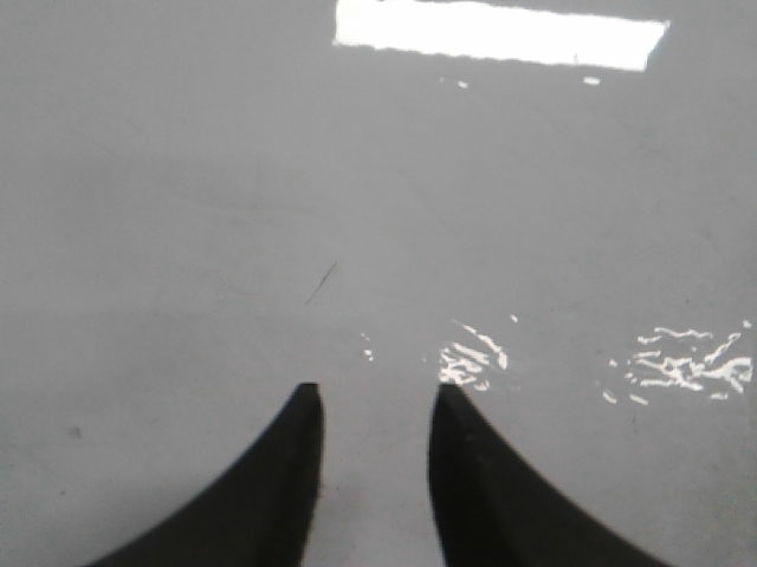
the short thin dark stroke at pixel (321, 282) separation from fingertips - 0.09 m
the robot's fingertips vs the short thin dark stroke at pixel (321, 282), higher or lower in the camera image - lower
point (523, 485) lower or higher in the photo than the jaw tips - lower
